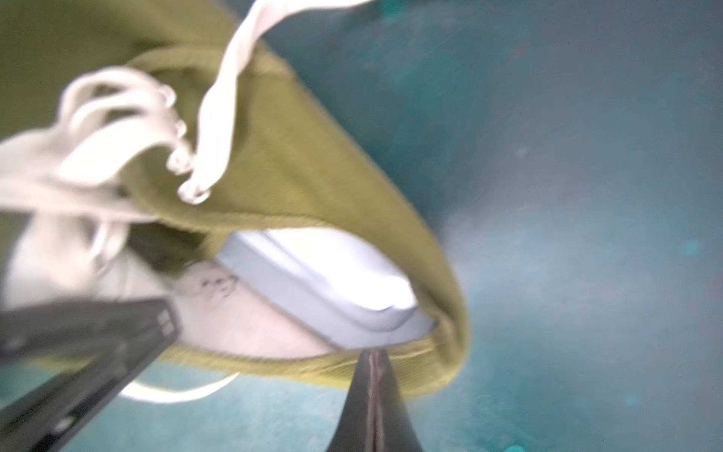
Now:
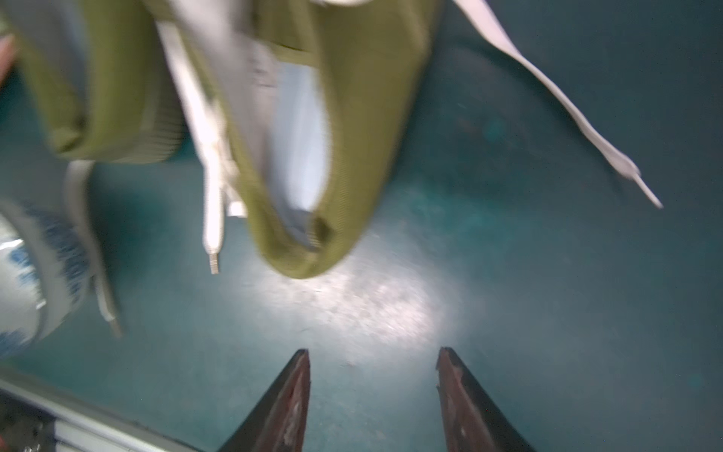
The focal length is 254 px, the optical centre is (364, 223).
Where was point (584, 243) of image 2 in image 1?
[533, 117]
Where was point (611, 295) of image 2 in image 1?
[579, 171]
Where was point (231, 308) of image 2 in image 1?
hidden
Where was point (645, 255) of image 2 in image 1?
[604, 108]
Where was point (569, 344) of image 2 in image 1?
[547, 246]
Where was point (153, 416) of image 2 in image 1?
out of view
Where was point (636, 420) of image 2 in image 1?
[636, 304]
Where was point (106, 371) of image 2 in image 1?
out of view
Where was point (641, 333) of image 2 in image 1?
[620, 204]
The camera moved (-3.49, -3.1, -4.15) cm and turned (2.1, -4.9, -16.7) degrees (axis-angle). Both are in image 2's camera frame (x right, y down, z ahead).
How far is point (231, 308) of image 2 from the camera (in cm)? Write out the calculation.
Match in image 1: hidden, so can't triangulate
Depth by eye ≈ 22.7 cm
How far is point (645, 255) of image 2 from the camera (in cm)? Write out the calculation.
Match in image 1: (604, 108)
Lens distortion: small, but non-square pixels can throw off triangulation
Depth by eye ≈ 16.6 cm
